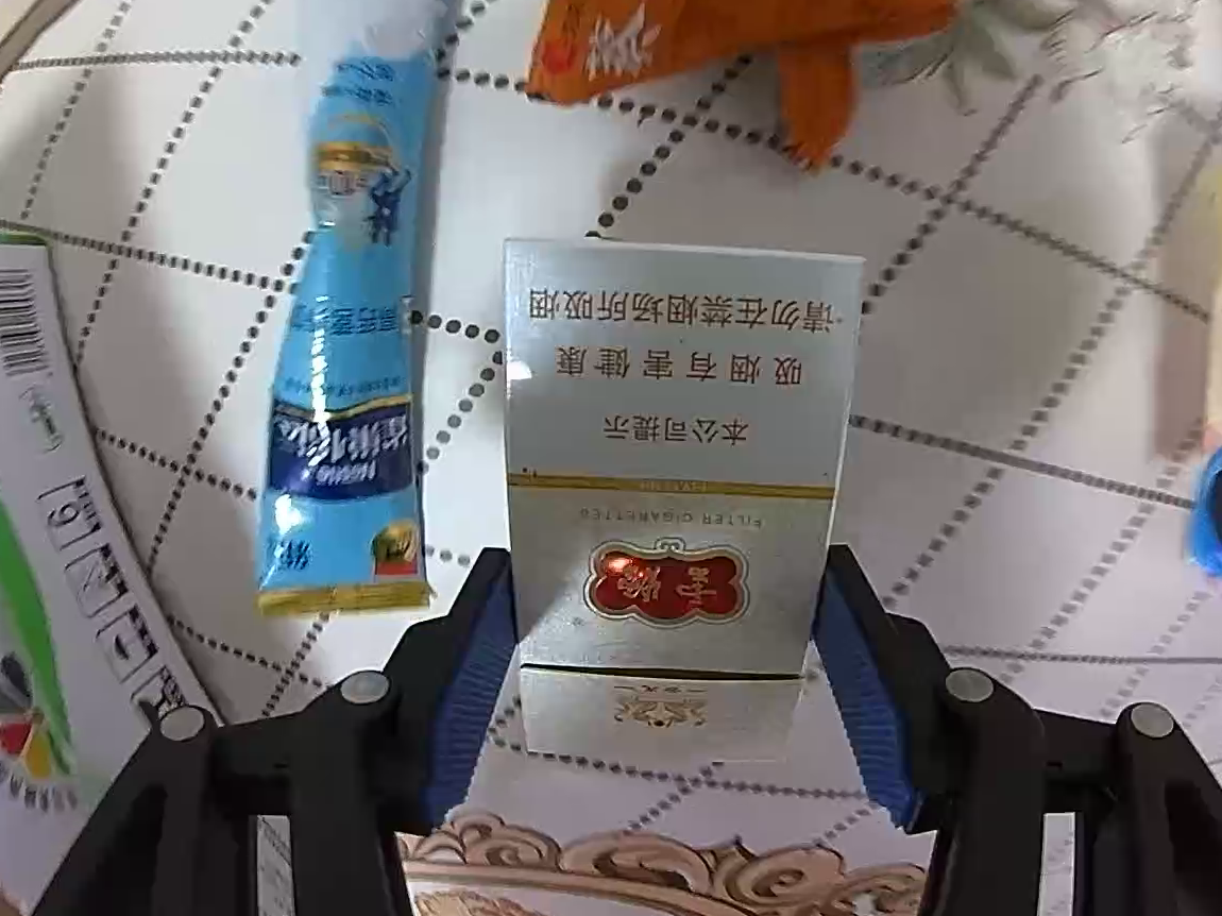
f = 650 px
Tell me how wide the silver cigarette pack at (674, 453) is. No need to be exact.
52 millimetres.
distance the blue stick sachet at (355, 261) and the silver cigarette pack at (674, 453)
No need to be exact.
68 millimetres.
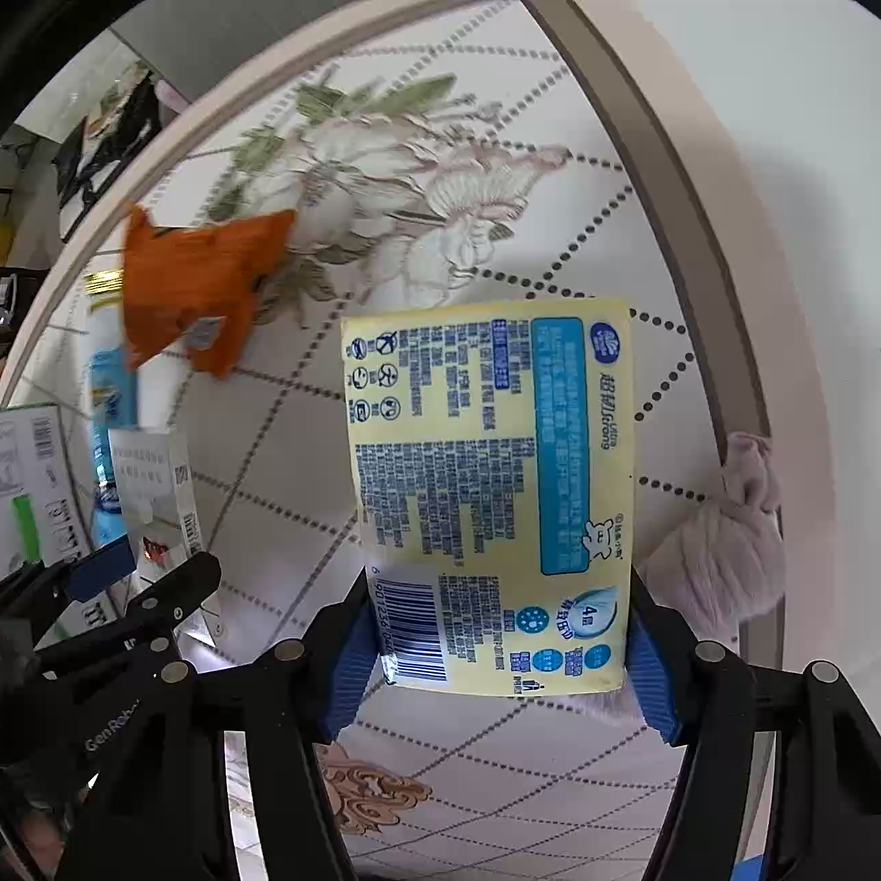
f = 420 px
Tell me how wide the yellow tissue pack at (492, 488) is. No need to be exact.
59 millimetres.
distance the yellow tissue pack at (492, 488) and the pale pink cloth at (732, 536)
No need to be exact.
85 millimetres.
